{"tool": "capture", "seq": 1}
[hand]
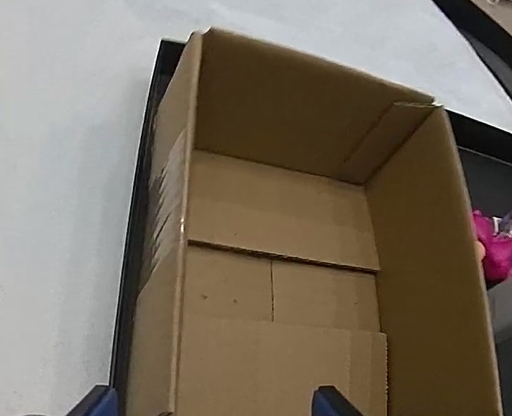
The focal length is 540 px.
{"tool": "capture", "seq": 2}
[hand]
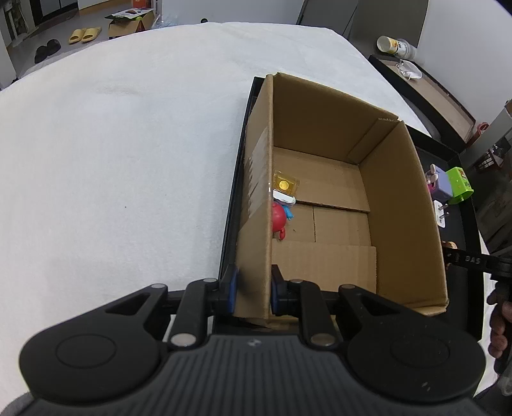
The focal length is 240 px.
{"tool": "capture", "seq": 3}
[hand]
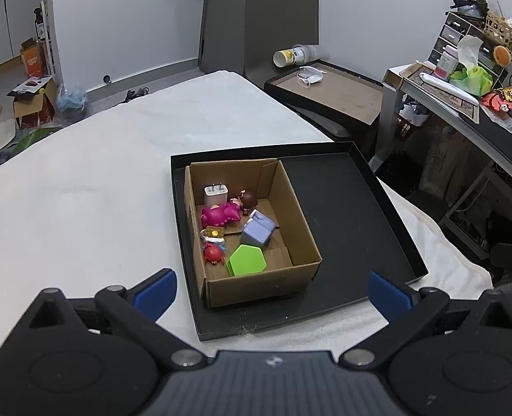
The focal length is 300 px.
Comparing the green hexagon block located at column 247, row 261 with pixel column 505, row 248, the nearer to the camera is pixel column 505, row 248.
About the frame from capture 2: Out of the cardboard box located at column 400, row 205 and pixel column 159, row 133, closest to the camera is the cardboard box located at column 400, row 205.
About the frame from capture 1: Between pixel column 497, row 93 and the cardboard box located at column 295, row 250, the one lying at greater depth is pixel column 497, row 93.
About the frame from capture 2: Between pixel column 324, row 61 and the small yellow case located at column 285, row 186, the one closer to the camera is the small yellow case located at column 285, row 186.
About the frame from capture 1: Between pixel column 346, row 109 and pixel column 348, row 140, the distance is 1.1 inches.
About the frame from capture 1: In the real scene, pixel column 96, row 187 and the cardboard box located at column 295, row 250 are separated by 5.1 inches, point to point.
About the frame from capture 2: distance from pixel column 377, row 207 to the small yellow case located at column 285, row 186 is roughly 4.3 inches
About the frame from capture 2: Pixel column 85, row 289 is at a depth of 7.1 inches.
